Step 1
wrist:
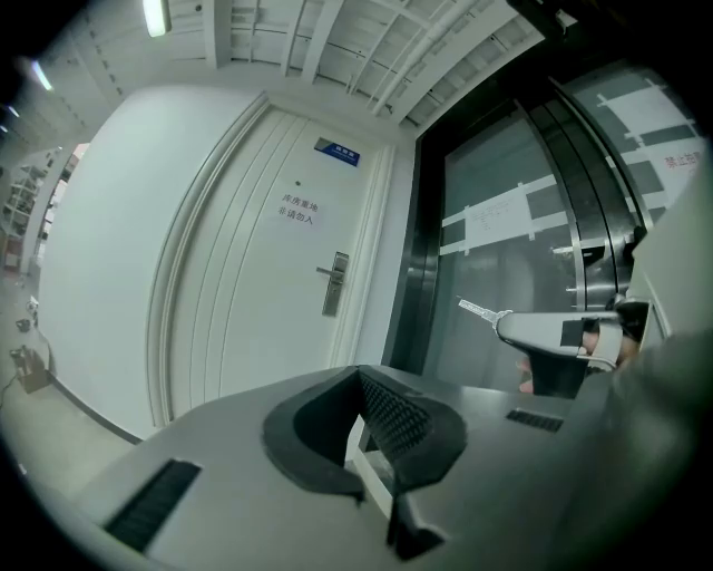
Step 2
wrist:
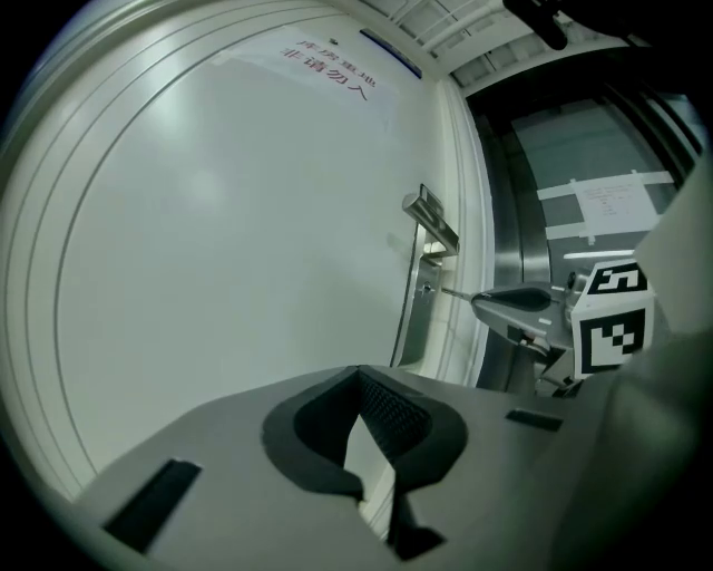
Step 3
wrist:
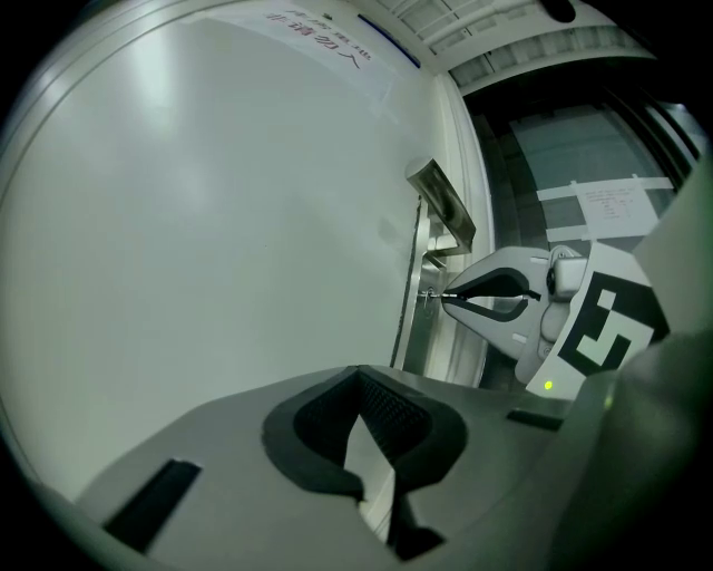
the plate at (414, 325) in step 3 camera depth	183 mm
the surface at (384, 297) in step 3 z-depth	168 mm
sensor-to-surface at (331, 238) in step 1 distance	859 mm
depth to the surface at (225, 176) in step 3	81 mm
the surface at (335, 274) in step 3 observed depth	134 mm
